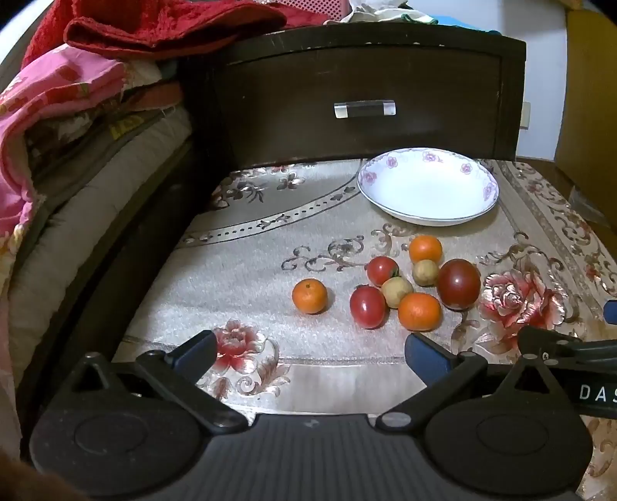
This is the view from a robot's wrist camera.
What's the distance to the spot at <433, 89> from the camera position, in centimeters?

approx. 34 cm

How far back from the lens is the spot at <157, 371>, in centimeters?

approx. 8 cm

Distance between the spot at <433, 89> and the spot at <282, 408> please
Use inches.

approx. 17 in

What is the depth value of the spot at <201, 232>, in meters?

approx. 0.37 m

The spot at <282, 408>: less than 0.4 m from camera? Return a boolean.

true

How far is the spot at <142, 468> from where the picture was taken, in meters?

approx. 0.04 m

